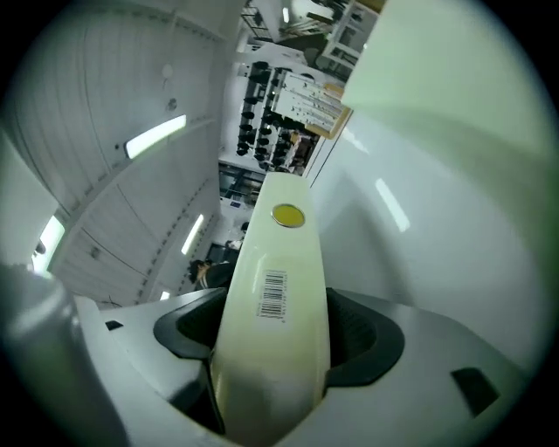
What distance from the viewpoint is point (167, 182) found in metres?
2.108

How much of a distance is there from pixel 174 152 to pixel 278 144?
2117 millimetres

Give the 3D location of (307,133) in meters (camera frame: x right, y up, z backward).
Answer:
(0.524, 1.602, -2.009)

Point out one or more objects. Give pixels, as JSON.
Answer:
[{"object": "barcode label", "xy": [273, 294]}]

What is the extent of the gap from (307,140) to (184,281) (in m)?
5.194

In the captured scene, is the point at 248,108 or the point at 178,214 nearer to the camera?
the point at 248,108

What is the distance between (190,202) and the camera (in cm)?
326.6

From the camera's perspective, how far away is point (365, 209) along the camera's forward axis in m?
0.125

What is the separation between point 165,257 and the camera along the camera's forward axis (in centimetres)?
232.5

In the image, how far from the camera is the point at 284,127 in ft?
6.611

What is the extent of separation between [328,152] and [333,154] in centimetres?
2.6

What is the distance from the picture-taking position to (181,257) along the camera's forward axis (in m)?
3.346

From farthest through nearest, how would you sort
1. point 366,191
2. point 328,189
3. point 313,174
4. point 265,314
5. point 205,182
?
point 205,182, point 313,174, point 328,189, point 366,191, point 265,314

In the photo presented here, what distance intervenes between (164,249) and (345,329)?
3.489 meters

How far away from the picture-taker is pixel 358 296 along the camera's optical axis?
3.08 inches

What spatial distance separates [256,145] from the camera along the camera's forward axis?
2.608 meters

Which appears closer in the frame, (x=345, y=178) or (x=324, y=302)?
(x=324, y=302)

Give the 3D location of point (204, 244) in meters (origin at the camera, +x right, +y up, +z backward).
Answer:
(-2.741, -0.726, -4.659)
